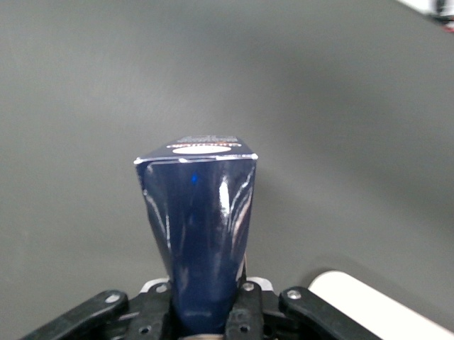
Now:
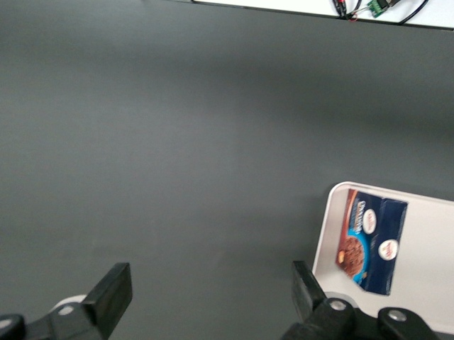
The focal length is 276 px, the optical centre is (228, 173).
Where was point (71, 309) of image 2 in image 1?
on the gripper
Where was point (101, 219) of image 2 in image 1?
out of view
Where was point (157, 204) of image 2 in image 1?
[43, 212]
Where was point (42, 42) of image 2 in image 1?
out of view
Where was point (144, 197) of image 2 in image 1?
[24, 196]
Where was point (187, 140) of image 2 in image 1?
[116, 130]
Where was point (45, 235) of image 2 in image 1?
out of view
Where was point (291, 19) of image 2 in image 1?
out of view
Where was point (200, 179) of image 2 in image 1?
[119, 194]
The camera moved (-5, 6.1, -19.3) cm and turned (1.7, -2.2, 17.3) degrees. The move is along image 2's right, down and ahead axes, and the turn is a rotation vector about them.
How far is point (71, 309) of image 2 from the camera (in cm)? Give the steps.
Match in image 1: it moves with the camera, so can't triangulate
Estimated depth ≈ 10.5 cm
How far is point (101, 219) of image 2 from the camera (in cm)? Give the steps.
Match in image 1: out of view, so can't triangulate
Estimated depth ≈ 53.3 cm
